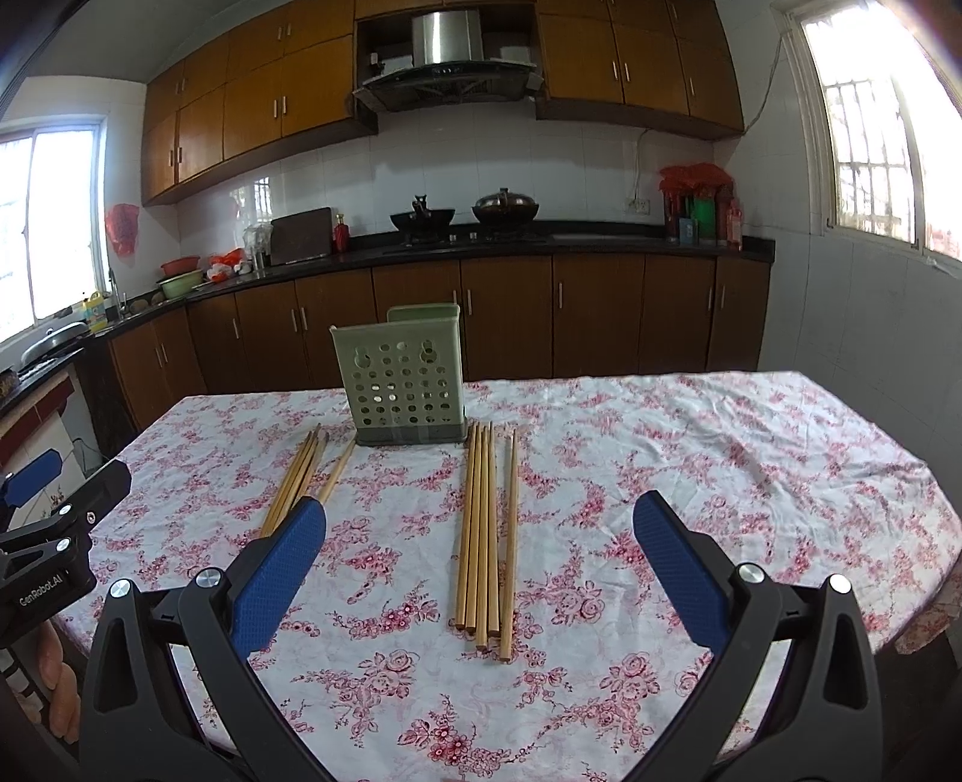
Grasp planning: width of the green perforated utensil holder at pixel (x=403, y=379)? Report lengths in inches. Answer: About 5.1 inches.
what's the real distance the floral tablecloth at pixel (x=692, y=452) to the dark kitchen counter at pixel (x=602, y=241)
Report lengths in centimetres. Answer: About 140.0 centimetres apart.
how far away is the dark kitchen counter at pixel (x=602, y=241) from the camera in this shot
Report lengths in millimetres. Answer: 1510 millimetres or so.
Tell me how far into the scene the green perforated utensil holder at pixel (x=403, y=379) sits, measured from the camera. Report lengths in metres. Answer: The green perforated utensil holder at pixel (x=403, y=379) sits about 0.380 metres away.
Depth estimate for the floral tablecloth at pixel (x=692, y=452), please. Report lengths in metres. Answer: Maybe 0.361 metres.
